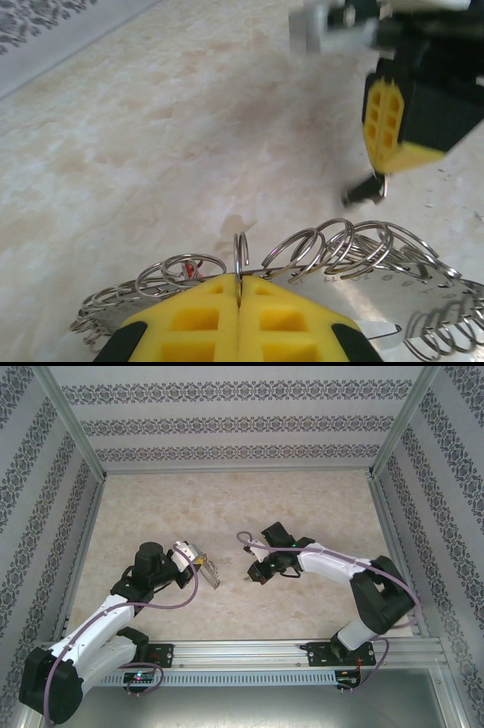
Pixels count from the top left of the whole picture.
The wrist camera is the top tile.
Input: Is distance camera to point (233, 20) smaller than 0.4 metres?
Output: No.
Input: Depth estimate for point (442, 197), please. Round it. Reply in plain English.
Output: About 0.27 metres.
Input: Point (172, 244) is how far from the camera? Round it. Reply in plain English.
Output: The depth is 0.27 metres.
